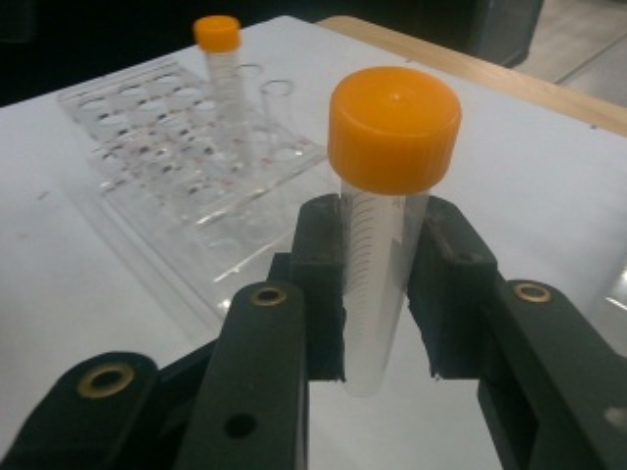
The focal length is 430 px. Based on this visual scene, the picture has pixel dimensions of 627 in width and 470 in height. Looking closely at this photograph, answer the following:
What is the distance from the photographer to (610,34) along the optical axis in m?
2.26

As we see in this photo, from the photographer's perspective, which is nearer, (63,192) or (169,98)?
(169,98)

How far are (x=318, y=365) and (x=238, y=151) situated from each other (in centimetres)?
16.0

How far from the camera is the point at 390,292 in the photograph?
0.09 meters

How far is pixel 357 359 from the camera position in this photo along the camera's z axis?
11.4 cm

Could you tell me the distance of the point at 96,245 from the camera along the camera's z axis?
27.6cm

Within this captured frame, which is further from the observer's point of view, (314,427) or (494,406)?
(314,427)

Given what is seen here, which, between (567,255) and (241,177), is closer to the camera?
(241,177)

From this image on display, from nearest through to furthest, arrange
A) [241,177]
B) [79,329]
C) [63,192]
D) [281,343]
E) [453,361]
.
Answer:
[281,343] < [453,361] < [241,177] < [79,329] < [63,192]

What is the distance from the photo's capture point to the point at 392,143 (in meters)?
0.06

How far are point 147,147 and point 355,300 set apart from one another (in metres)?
0.18

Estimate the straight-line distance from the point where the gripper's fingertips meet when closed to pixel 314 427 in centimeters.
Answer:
11.1

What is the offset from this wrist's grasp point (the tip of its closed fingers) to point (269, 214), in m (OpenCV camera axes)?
(-0.042, -0.020, 0.134)

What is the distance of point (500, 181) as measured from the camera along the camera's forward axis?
0.30 metres

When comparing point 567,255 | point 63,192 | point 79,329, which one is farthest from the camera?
point 63,192

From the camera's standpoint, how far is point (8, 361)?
221 millimetres

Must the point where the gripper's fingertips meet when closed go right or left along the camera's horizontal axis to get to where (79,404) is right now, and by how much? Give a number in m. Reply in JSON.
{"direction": "left", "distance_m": 0.046}

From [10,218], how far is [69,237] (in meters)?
0.05

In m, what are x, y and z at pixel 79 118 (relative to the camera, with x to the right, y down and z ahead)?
(-0.134, -0.067, 0.253)

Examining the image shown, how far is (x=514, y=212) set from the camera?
0.921 ft

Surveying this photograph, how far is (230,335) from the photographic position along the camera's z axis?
65mm

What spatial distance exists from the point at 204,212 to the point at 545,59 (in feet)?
7.78

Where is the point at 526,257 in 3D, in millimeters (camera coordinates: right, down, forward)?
(131, 14, 253)

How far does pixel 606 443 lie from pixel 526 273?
223mm

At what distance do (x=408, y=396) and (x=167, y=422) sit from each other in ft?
0.52

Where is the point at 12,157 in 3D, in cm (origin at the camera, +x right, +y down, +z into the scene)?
(-23.4, -6.0, 34.7)

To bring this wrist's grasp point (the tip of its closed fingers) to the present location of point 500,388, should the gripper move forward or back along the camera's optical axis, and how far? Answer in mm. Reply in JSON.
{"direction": "back", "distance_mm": 39}
